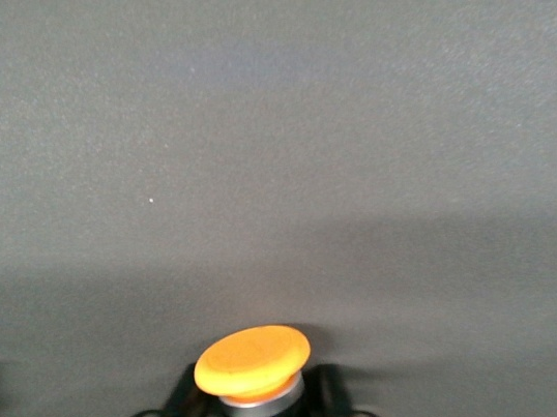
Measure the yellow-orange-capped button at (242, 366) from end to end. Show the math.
True size: about 3.8 cm
Opposite edges: (194, 378), (309, 351)
Apparent size = sqrt((309 - 194)^2 + (378 - 351)^2) = 118 px
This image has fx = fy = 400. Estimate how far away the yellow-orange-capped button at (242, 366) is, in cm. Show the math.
Depth = focal length * true size / apparent size = 400 * 3.8 / 118 = 12.9 cm
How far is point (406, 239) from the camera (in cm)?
14.6
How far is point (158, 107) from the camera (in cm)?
14.1
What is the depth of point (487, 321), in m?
0.149
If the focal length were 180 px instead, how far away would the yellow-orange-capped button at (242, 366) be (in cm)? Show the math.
Depth = focal length * true size / apparent size = 180 * 3.8 / 118 = 5.8 cm
